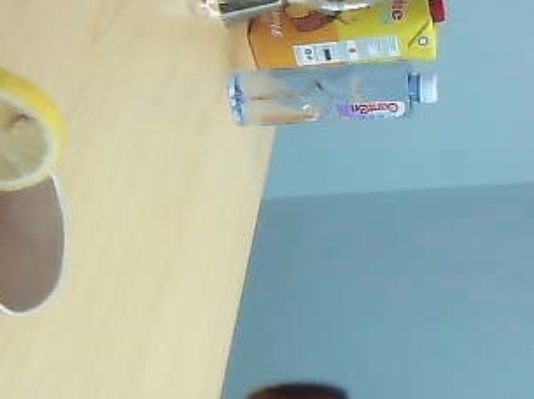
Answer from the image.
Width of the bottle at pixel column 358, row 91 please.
Around 5.9 cm, I'd say.

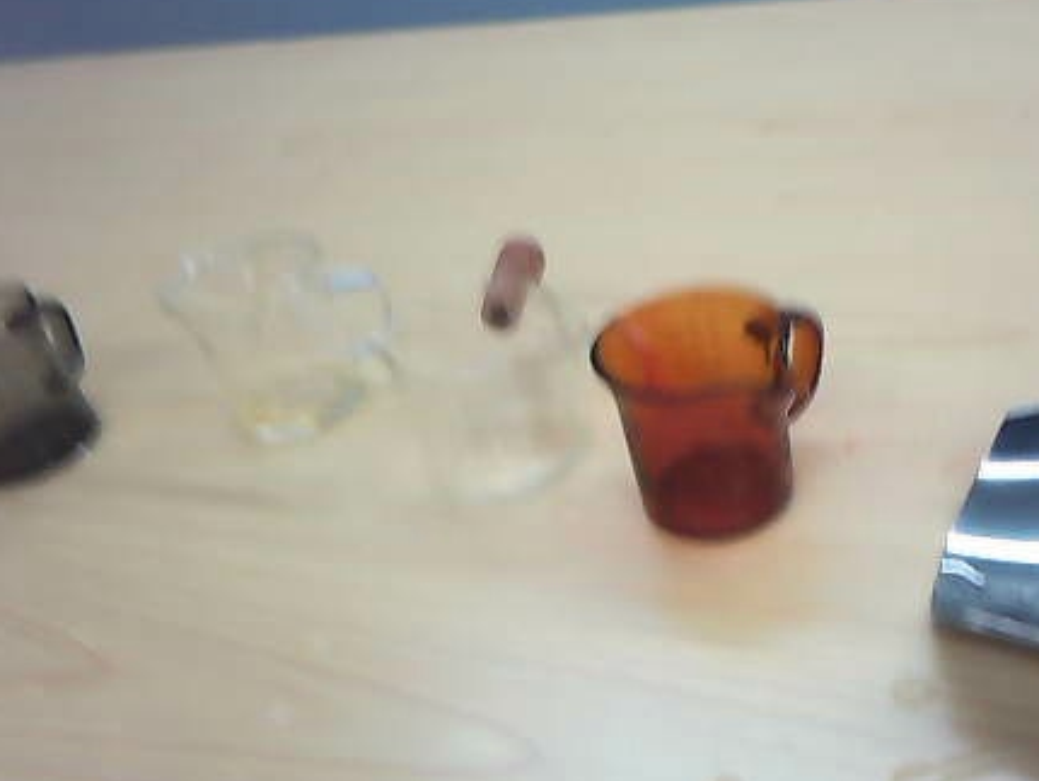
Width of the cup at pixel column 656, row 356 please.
Around 6.4 cm, I'd say.

